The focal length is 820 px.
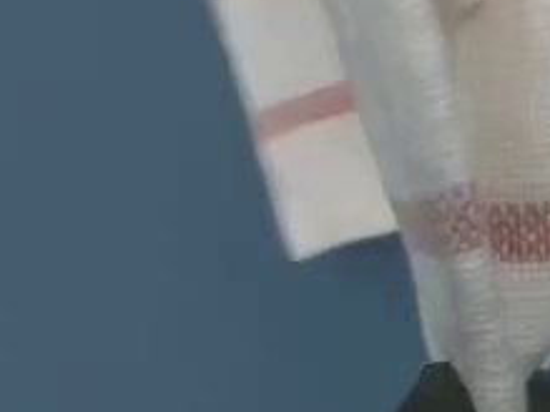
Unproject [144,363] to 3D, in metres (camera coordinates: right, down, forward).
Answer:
(-0.035, 0.043, 0.231)

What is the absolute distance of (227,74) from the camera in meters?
0.203

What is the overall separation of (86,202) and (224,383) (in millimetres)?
60

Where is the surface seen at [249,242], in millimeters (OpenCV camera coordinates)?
(-6, 9, 210)

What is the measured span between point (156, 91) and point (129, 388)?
3.26 inches

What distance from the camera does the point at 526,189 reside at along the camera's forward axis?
0.346 feet

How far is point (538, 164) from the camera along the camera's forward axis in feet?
0.348

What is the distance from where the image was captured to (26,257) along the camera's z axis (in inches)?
9.41

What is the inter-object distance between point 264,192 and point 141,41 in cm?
4.7

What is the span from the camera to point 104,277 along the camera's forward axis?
23.0 cm

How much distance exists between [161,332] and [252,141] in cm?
6.0

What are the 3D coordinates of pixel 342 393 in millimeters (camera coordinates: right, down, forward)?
(18, 48, 209)

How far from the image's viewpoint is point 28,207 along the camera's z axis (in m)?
0.235

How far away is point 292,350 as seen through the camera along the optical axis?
212 mm

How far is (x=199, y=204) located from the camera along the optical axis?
21.4 centimetres

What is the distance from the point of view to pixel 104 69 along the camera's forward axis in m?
0.217

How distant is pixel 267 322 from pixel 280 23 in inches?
3.03
